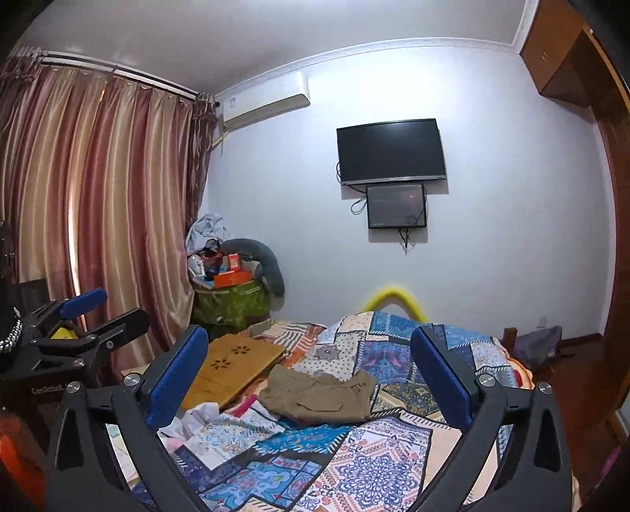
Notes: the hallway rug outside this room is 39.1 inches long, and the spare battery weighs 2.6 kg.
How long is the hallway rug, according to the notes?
The hallway rug is 39.1 inches long.

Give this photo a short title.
Robot grippers over a patchwork bed

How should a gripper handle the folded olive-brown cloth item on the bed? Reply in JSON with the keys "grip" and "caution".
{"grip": "pinch through all the folded layers and lift slowly", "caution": "avoid catching the bedding underneath"}

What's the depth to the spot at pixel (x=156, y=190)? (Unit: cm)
~160 cm.

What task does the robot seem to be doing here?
Possibly tidying or folding clothes

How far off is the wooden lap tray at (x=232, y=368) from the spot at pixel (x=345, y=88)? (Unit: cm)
~198 cm.

